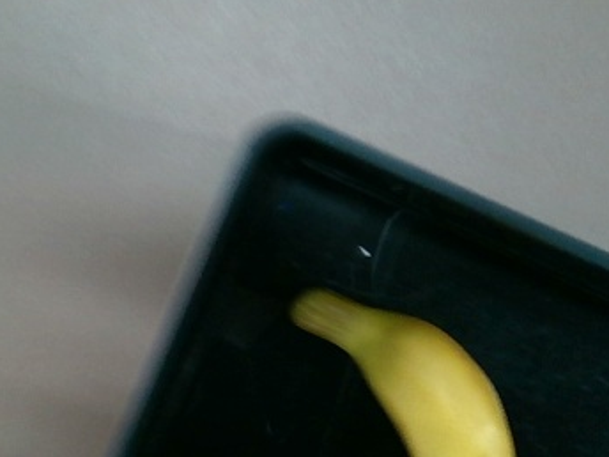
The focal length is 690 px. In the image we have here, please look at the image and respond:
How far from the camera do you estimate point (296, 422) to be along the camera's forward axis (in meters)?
0.29

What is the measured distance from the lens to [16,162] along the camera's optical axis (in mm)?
270

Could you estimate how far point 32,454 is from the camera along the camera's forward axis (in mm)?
285

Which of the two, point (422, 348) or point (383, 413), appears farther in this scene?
point (383, 413)

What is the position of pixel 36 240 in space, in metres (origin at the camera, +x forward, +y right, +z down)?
(0.274, -0.111, 0.005)

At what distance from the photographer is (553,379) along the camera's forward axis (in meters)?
0.29

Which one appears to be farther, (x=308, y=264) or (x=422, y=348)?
(x=308, y=264)

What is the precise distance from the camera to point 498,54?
0.27 metres

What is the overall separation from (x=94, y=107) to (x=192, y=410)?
13.1 centimetres

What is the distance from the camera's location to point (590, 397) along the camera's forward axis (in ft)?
0.95

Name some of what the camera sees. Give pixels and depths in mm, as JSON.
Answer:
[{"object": "banana", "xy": [445, 415], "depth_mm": 253}, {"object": "box wall", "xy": [190, 337], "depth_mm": 280}]

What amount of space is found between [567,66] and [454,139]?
0.163 feet

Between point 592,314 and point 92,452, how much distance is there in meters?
0.21

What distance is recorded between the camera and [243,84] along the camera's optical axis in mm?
269

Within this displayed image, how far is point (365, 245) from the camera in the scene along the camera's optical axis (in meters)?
0.28

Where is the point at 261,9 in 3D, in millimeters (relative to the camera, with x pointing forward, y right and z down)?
(266, -17, -85)

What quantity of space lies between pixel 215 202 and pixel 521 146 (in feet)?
0.40
